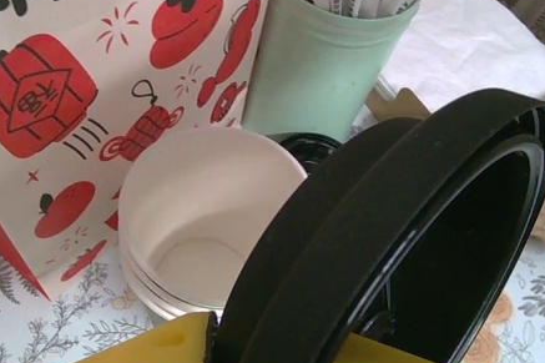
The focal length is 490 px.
<question>how far left-right is the black lid at (x=402, y=236) relative to the hand
(Unit: millimeters)</question>
<answer>right 17</answer>
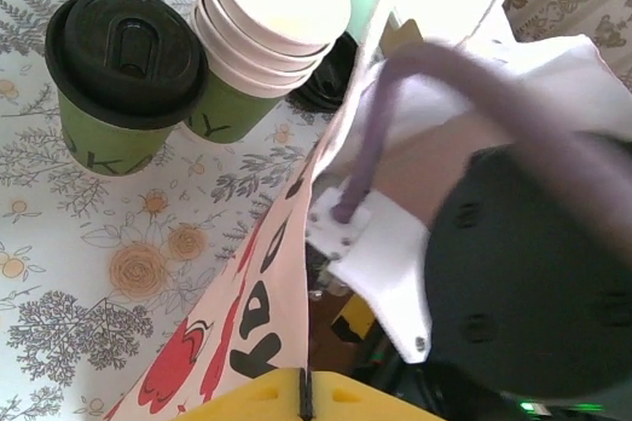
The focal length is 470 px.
<question>how far left-right is the takeout coffee at (x=123, y=69) relative to the hand
(Unit: millimeters)</question>
<answer>left 96</answer>
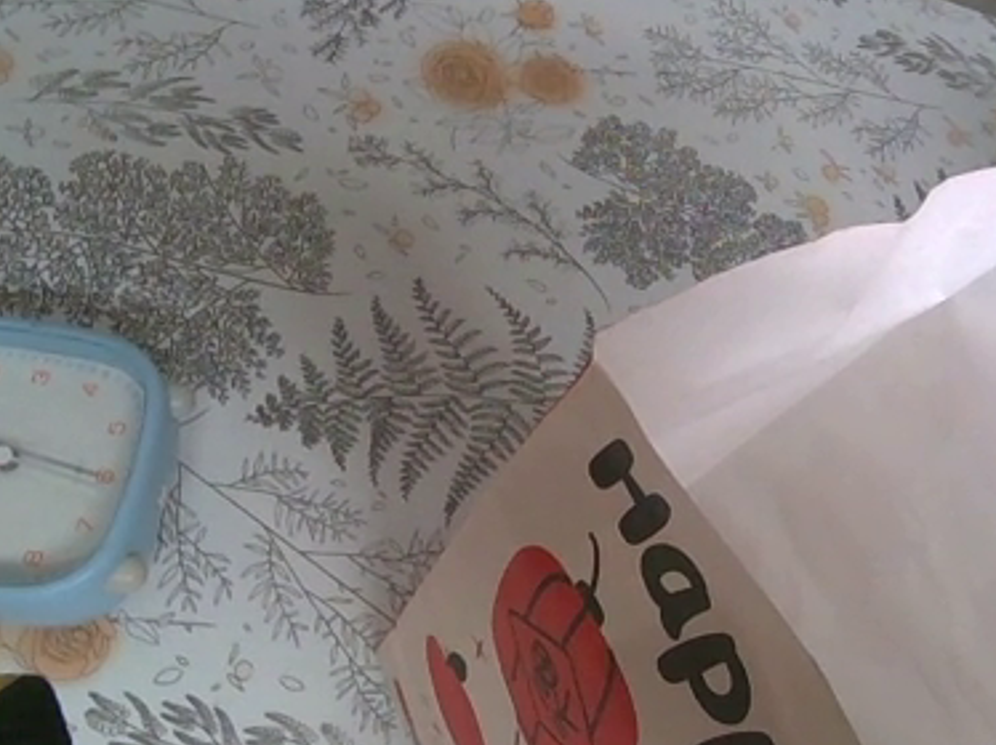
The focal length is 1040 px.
<question>how far left-right is the word HAPPY relative to the hand
(Unit: millimeters)</question>
<answer>right 22</answer>
